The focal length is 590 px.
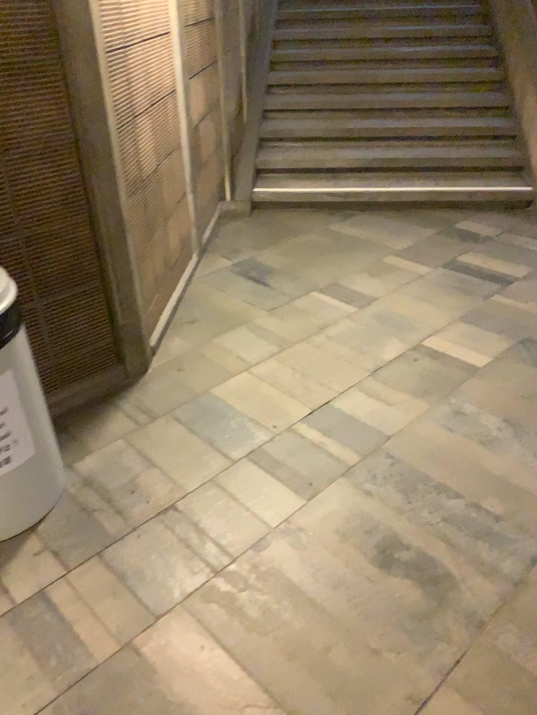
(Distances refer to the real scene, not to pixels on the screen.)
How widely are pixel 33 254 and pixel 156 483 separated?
88cm

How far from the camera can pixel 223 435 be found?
2170 millimetres

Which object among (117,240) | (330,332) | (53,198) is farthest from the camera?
(330,332)

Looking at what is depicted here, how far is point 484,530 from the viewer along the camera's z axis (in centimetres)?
175

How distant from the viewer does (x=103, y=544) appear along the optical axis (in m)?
1.75

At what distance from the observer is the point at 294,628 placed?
1.50m

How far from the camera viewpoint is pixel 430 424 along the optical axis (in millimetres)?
2188

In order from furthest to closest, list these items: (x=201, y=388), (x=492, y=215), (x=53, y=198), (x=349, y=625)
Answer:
(x=492, y=215), (x=201, y=388), (x=53, y=198), (x=349, y=625)

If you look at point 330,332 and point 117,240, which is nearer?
point 117,240

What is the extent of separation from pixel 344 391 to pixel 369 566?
0.85 metres

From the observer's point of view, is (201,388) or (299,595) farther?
(201,388)

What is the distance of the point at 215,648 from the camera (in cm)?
146

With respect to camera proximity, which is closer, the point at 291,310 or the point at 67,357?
the point at 67,357

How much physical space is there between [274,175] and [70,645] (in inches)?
148

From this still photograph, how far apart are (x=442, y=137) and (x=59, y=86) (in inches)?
136

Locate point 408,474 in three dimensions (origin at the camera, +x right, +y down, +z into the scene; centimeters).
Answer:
(47, 41, 196)

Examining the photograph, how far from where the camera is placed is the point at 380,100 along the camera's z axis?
4.95 meters

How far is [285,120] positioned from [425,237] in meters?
1.85

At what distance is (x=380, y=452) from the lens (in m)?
2.06

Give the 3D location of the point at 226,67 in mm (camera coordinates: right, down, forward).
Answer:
(-293, -2032, 4258)

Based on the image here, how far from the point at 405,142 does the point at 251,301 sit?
7.75 ft

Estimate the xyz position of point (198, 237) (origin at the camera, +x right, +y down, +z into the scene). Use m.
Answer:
(-0.41, -0.68, 3.57)

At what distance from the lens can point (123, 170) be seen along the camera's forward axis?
223 centimetres
